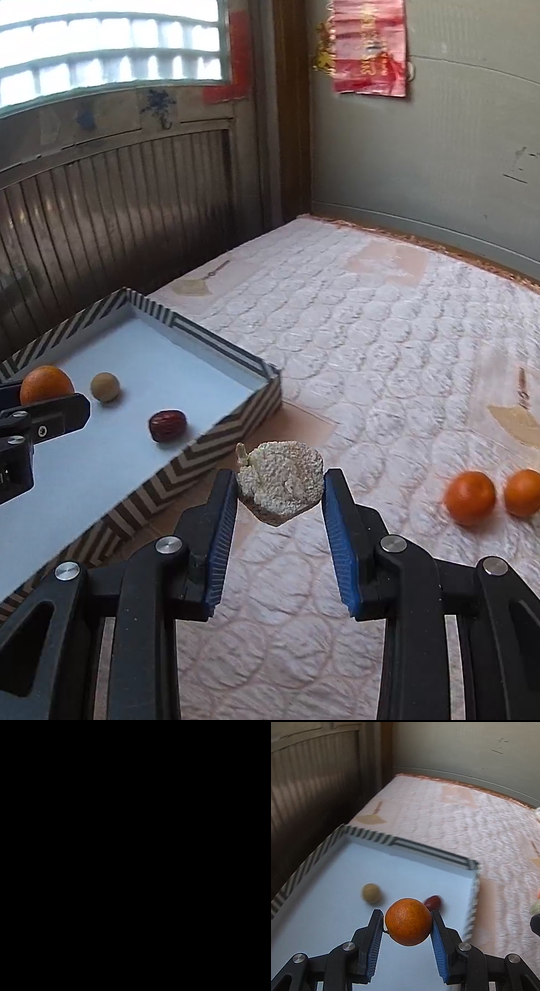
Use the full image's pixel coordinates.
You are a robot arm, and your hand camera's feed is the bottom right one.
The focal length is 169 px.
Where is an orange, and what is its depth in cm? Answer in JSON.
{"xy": [408, 926], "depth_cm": 9.8}
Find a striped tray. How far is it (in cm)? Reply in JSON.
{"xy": [279, 899], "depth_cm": 17.1}
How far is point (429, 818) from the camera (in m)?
0.348
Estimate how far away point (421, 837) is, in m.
0.305
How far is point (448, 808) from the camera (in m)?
0.388
